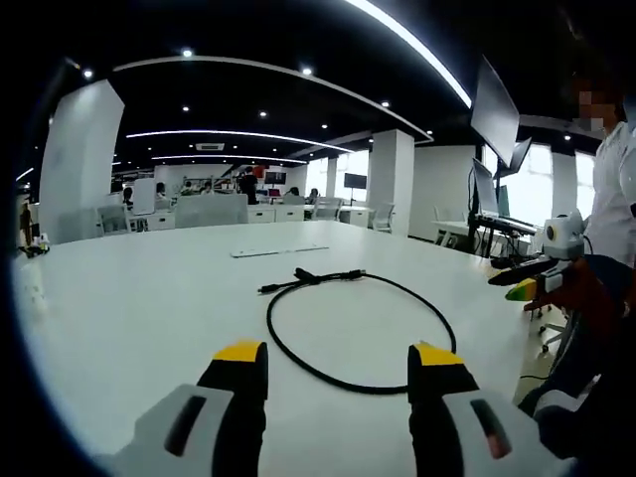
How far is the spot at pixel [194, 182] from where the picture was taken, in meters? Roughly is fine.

5.09m

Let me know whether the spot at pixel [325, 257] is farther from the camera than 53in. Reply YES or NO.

NO

